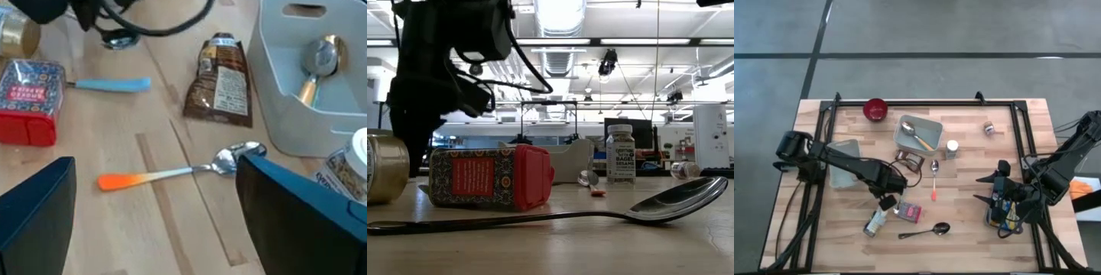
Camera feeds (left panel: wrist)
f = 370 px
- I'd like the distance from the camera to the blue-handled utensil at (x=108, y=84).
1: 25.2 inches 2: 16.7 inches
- 2
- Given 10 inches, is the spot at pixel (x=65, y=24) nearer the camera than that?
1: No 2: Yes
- 1
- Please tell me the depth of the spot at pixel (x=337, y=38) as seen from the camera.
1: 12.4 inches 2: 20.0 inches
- 2
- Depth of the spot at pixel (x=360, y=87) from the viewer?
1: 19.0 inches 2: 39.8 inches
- 1
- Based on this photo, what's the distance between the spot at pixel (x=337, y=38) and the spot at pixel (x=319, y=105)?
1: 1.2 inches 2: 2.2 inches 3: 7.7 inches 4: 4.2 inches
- 4
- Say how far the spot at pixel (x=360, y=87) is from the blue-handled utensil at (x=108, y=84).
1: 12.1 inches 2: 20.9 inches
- 1
